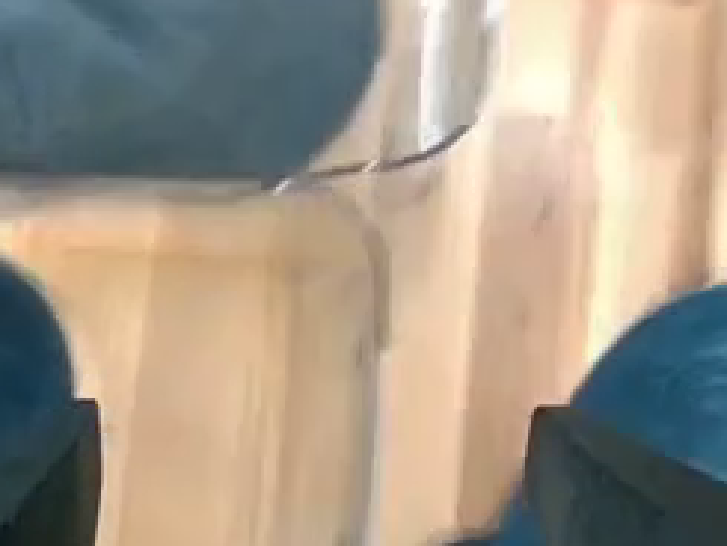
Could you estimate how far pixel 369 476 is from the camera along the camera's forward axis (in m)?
0.389

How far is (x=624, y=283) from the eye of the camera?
0.394 m

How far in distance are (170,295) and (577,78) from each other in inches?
7.53

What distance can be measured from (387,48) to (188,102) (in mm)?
130

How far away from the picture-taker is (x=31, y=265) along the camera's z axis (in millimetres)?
413

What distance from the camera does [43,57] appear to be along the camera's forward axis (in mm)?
275

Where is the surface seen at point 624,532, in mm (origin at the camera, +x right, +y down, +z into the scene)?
(22, 23, 87)

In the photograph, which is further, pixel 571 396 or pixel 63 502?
pixel 571 396

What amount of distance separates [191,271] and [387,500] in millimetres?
125

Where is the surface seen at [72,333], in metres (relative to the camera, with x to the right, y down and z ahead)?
(-0.127, 0.027, 0.407)

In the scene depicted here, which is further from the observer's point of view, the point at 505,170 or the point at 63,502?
the point at 505,170

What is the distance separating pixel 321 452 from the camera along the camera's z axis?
0.392 metres

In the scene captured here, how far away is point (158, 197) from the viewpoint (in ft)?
1.353

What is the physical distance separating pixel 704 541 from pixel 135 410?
1.143 feet

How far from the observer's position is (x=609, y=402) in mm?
364

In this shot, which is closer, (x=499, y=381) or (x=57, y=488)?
(x=57, y=488)

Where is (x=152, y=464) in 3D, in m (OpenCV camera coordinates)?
(-0.089, 0.081, 0.396)

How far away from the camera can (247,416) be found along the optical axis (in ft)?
1.300

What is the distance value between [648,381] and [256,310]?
0.155 m

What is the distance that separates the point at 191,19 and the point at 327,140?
4.19 inches

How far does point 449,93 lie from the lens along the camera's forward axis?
1.349 feet
